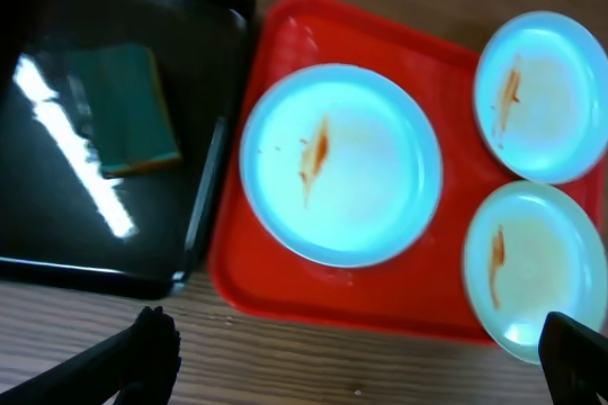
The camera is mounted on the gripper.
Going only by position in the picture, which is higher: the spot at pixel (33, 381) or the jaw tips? The jaw tips
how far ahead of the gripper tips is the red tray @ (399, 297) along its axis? ~20.8 cm
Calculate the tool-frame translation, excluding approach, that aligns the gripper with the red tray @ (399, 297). Right: 3.9 cm / down: 16.6 cm
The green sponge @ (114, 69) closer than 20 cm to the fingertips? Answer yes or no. No
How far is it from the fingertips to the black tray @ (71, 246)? ~28.8 cm
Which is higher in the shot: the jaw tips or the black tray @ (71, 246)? The black tray @ (71, 246)
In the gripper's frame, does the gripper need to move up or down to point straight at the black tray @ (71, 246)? Down
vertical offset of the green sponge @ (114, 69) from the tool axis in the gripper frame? Up: 4.3 cm
